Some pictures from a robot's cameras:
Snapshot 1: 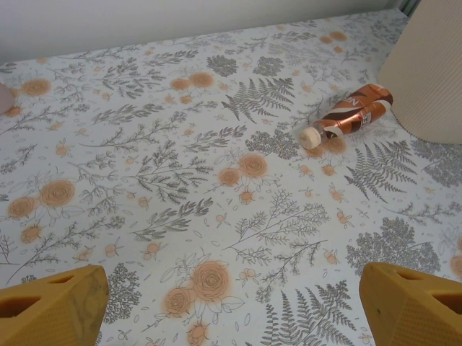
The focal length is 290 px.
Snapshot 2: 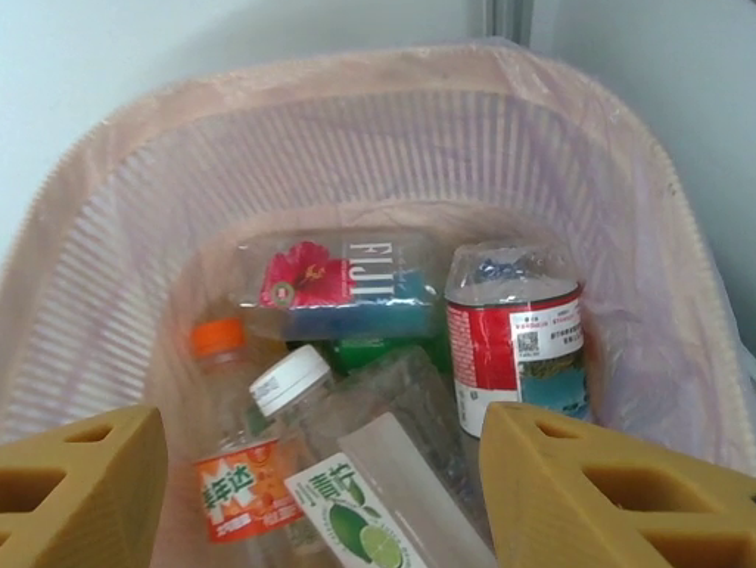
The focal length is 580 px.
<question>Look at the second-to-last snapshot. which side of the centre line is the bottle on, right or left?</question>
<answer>Right.</answer>
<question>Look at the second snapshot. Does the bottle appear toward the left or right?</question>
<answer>Left.</answer>
